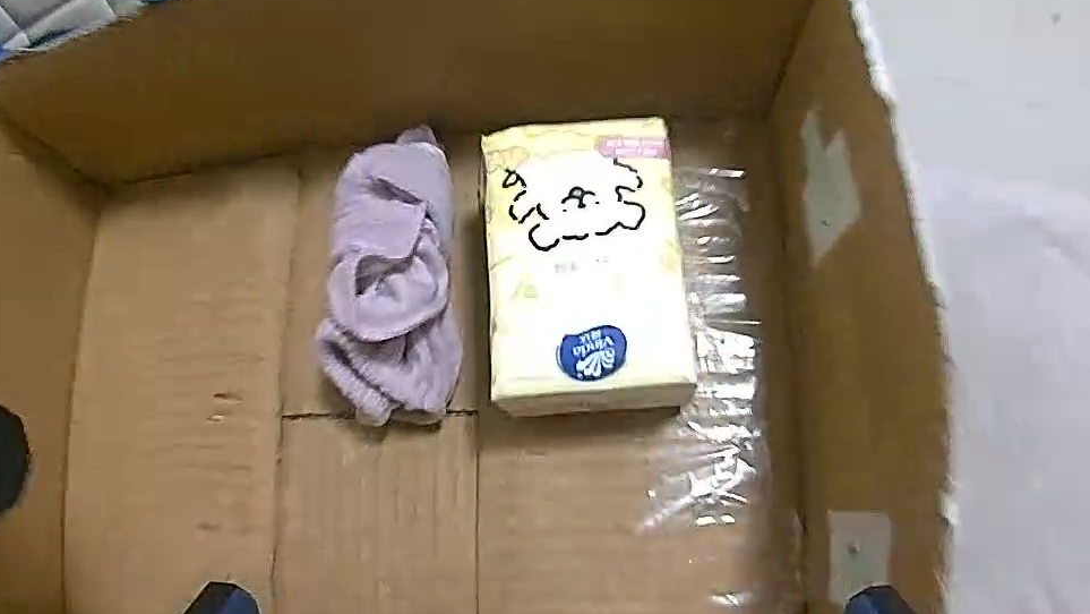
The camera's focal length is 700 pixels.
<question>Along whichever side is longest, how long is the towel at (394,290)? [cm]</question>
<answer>~10.6 cm</answer>
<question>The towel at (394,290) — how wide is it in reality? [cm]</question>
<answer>~4.7 cm</answer>
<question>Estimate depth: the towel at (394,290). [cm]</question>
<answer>~24.4 cm</answer>
